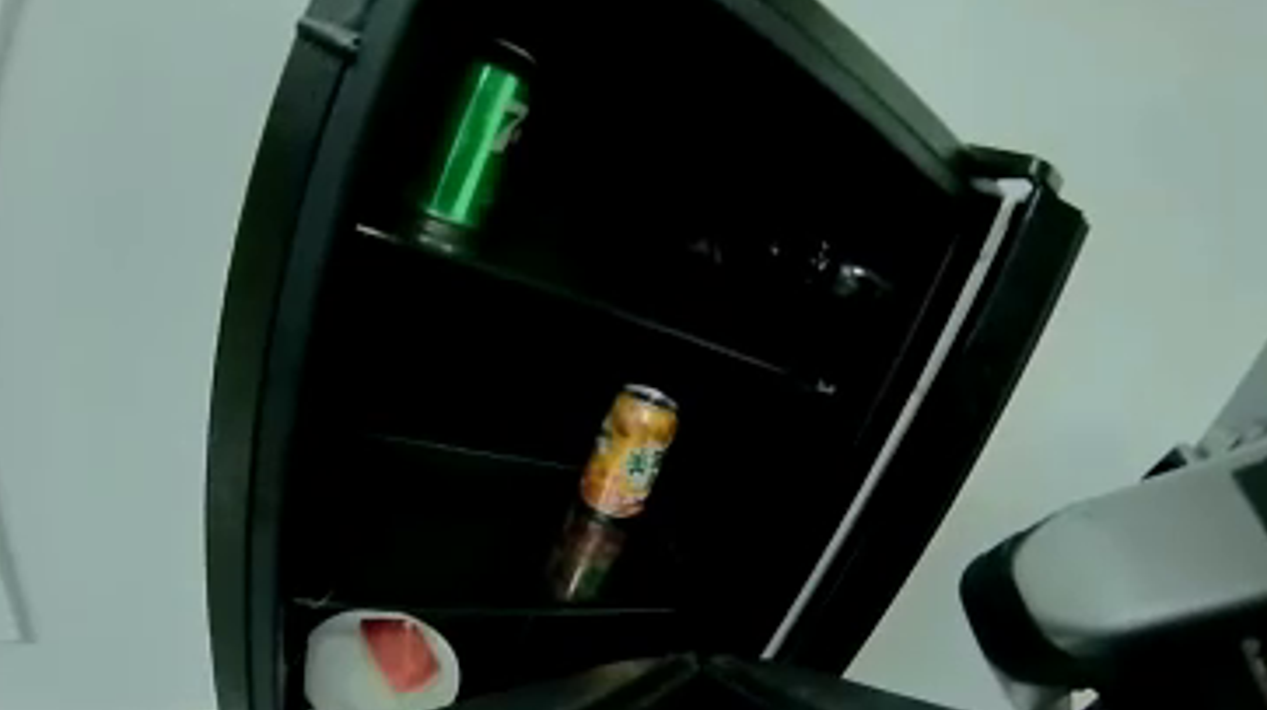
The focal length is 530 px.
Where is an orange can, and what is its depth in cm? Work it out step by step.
Pixel: (642, 428)
Endpoints: (603, 515), (655, 389)
Apparent size = √((655 − 603)² + (515 − 389)²) = 136 px
True size ≈ 12.0 cm
Depth = focal length × true size / apparent size = 530 × 12.0 / 136 = 46.8 cm
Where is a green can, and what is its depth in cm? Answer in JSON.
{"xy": [491, 99], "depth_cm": 26.7}
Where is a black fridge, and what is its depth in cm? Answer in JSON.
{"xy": [733, 222], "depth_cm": 39.2}
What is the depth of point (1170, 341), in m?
0.486
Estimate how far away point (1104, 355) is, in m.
0.533
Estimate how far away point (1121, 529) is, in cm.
7.4
